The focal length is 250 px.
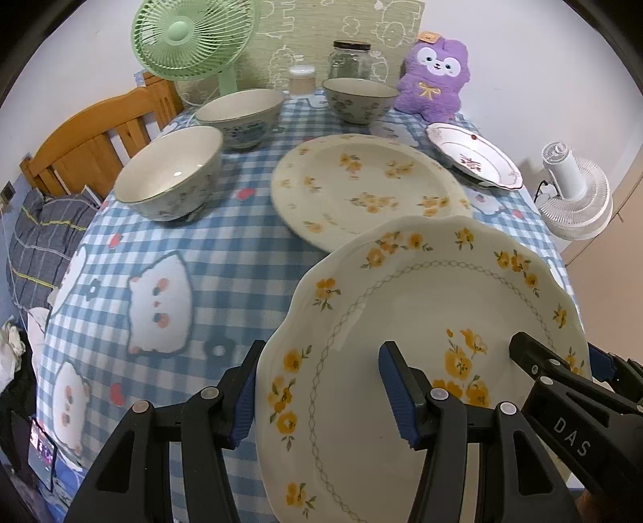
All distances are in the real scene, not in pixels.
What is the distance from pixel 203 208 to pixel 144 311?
13.0 centimetres

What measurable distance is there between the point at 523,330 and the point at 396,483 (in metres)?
0.12

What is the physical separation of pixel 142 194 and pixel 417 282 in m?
0.28

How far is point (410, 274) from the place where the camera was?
133 mm

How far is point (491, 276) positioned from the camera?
0.439ft

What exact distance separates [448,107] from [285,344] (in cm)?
52.2

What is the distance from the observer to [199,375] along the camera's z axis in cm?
16.2

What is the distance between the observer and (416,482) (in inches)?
3.62

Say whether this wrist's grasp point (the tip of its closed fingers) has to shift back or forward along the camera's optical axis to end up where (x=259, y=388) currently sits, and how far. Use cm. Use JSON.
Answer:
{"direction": "back", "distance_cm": 4.1}

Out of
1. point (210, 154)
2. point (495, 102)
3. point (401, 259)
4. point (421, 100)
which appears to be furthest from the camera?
point (495, 102)

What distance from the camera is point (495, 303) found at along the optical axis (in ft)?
0.43

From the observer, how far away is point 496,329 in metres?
0.13

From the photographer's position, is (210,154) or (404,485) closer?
(404,485)

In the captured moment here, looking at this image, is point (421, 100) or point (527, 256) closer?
point (527, 256)

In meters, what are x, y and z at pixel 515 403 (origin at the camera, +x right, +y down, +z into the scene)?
(0.120, 0.077, 0.107)

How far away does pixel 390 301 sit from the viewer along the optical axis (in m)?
0.13

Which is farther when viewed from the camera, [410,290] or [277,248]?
[277,248]

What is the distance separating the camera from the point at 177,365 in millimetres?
165

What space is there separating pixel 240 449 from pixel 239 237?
0.18 m

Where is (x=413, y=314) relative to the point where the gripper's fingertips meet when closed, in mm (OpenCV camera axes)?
(50, -16, 1)

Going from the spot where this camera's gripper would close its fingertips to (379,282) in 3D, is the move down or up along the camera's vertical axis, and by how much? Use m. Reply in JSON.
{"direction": "up", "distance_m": 0.034}

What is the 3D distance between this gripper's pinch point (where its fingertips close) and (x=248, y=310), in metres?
0.09

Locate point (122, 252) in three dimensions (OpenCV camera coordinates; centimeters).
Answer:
(-23.4, -3.3, 21.4)

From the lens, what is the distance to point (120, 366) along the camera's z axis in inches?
6.15

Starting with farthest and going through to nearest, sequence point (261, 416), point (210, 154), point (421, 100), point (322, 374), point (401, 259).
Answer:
point (421, 100) > point (210, 154) > point (401, 259) > point (322, 374) > point (261, 416)

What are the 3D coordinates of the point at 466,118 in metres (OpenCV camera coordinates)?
(0.355, -0.407, 0.442)

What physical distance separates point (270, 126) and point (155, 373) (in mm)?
306
